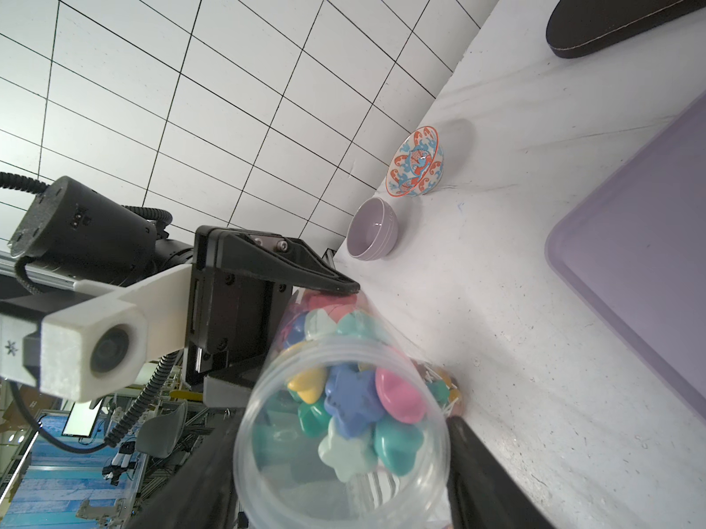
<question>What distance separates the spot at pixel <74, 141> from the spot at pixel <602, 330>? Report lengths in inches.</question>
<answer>32.3</answer>
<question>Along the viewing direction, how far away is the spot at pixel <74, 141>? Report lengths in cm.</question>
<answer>52.4</answer>
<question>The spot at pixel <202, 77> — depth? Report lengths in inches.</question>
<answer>20.7</answer>
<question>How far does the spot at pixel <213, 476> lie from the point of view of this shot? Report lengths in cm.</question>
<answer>6.7</answer>
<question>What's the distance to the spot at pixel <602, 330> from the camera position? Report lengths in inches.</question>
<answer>10.8</answer>
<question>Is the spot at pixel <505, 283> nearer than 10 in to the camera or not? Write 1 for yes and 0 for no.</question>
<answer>0</answer>
